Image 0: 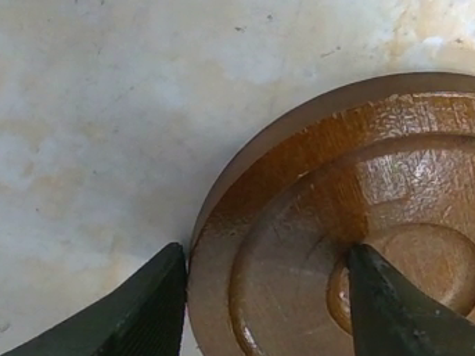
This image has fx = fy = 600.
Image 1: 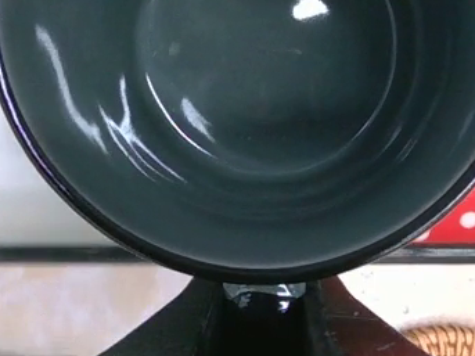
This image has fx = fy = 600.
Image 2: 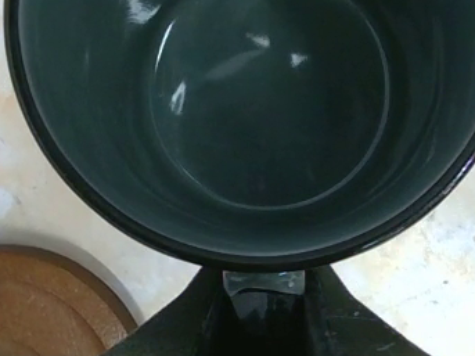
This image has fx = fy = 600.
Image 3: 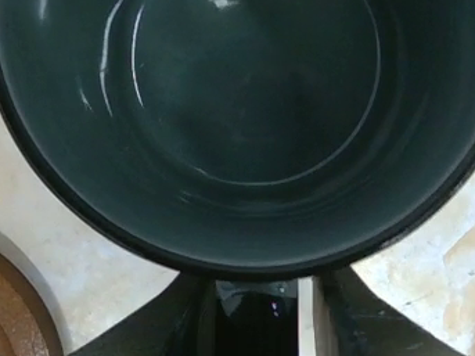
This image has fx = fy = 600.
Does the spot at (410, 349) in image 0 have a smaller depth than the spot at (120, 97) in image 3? Yes
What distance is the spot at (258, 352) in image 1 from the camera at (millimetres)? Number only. 118
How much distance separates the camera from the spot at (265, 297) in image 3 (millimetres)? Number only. 115
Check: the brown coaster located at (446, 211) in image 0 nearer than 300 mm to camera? Yes
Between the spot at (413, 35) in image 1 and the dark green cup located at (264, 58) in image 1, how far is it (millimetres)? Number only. 33
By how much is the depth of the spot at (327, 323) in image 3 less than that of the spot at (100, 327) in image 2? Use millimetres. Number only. 113
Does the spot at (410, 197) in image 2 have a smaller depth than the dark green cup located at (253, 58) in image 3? Yes
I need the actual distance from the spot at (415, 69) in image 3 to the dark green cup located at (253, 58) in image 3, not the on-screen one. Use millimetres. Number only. 38
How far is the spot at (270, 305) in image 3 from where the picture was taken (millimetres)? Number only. 115
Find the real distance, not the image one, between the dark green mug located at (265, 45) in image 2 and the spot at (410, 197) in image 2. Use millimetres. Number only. 58
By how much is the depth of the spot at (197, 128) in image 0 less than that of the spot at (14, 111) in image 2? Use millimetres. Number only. 92
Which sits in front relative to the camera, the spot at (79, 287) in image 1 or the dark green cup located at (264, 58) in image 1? dark green cup located at (264, 58) in image 1
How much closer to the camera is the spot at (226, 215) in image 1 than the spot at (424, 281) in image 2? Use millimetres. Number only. 100
